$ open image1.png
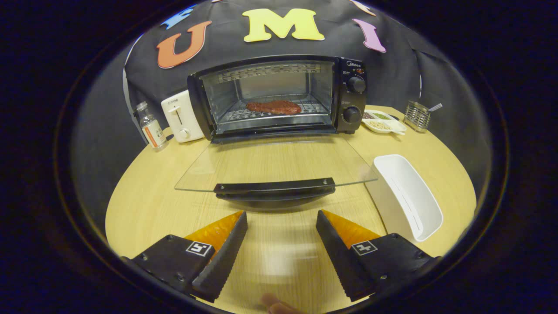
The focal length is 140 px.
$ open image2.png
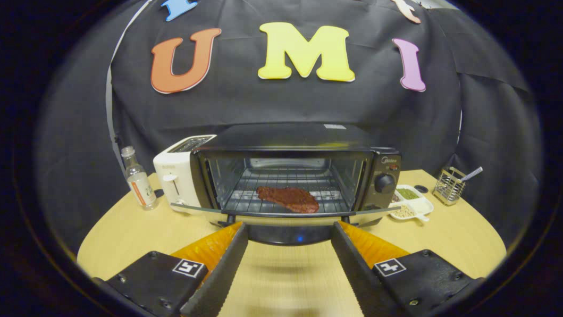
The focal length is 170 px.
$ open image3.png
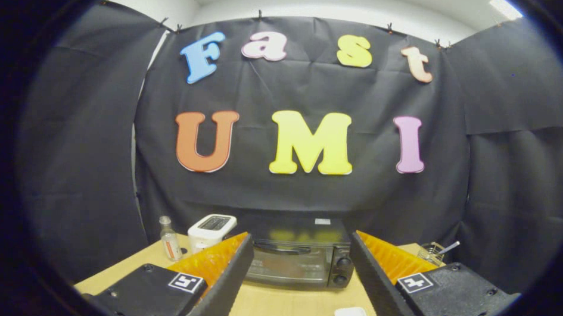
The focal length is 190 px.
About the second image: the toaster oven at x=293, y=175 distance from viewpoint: 45.2 cm
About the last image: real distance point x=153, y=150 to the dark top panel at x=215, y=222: 53.4 cm
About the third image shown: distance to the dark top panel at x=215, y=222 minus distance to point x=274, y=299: 24.1 cm
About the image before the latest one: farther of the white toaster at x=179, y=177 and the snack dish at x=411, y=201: The snack dish
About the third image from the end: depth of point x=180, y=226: 13.5 cm
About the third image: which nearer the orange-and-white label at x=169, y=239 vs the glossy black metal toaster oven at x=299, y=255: The glossy black metal toaster oven
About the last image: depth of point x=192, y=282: 6.5 cm
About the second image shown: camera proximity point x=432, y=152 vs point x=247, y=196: Point x=247, y=196
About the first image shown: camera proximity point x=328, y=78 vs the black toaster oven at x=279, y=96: Point x=328, y=78
